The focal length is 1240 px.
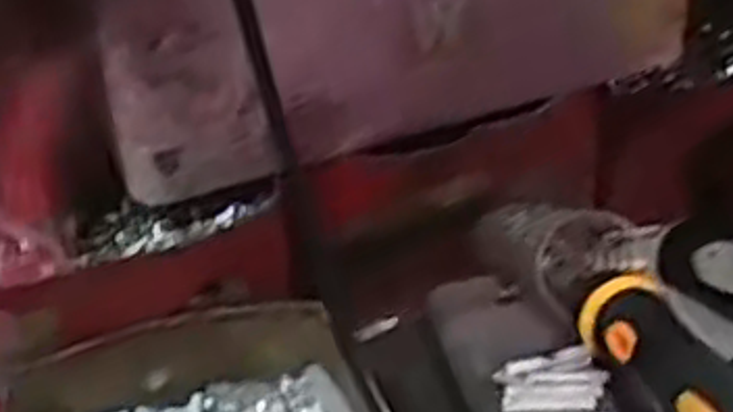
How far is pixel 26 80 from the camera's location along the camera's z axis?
1.287 feet

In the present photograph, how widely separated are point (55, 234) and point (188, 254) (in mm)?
44

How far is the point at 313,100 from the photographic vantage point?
39.9cm

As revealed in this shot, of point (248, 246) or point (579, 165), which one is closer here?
point (248, 246)

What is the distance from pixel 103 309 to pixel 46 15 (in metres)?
0.099

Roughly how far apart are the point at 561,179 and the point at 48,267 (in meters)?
0.195

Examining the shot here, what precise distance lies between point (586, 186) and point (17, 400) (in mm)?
228

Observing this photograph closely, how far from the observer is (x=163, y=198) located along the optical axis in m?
0.399

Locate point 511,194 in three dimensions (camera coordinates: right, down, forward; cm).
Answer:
(5.2, -0.4, 45.8)

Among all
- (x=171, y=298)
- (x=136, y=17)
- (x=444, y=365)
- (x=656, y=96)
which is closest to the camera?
(x=136, y=17)

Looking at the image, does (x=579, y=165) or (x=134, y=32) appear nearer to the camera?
(x=134, y=32)

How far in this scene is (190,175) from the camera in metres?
0.394

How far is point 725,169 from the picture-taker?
0.509m

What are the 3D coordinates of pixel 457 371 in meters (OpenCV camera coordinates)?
(0.031, 0.058, 0.441)

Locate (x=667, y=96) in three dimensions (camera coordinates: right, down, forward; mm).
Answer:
(118, -43, 499)

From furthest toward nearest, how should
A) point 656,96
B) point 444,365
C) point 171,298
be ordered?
point 656,96, point 444,365, point 171,298

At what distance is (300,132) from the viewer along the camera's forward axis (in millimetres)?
401

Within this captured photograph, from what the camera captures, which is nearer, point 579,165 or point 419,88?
point 419,88

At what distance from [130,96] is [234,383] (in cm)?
11.1

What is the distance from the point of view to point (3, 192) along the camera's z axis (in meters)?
0.396

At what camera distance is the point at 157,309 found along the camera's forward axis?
404 millimetres

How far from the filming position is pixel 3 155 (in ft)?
1.296

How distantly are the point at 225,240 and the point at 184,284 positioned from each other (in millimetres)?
20
